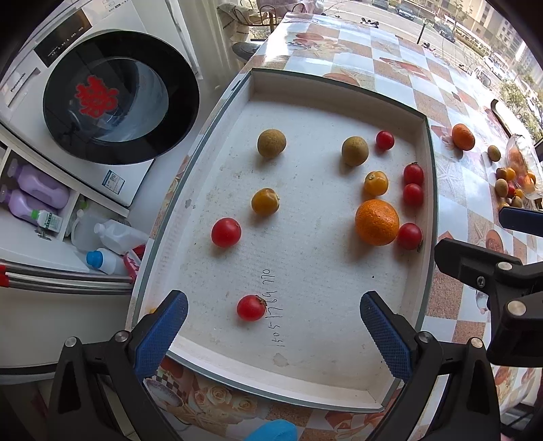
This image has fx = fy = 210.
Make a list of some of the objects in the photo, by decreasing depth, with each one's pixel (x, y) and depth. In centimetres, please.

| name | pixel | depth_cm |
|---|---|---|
| red cherry tomato | [385, 140] | 17.4 |
| brown round fruit | [271, 142] | 16.9 |
| white shallow box | [271, 264] | 16.4 |
| red cherry tomato | [413, 173] | 16.3 |
| brown round fruit | [355, 150] | 16.2 |
| red cherry tomato | [413, 194] | 15.9 |
| yellow cherry tomato | [265, 202] | 15.9 |
| yellow cherry tomato | [376, 183] | 15.8 |
| red cherry tomato | [226, 232] | 15.5 |
| red cherry tomato | [409, 236] | 14.7 |
| red cherry tomato | [251, 307] | 14.2 |

